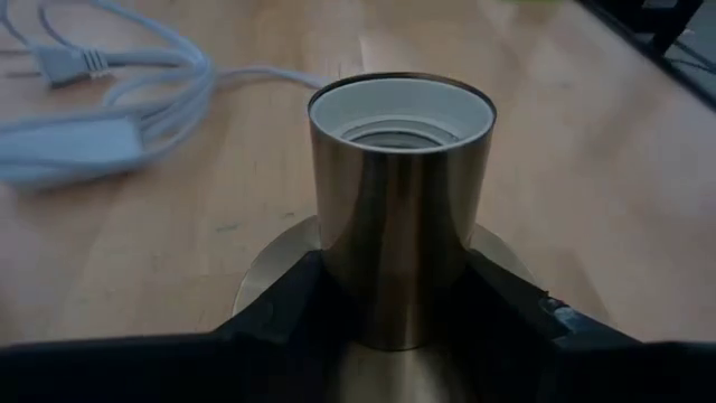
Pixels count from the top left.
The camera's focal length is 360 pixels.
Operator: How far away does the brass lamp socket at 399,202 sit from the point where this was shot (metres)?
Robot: 0.067
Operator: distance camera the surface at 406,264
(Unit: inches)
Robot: 2.9
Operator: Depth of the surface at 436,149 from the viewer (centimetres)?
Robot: 6.2
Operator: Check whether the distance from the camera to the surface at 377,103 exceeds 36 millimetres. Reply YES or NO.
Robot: YES
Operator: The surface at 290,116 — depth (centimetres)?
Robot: 22.9
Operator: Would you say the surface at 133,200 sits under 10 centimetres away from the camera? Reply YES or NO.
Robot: NO
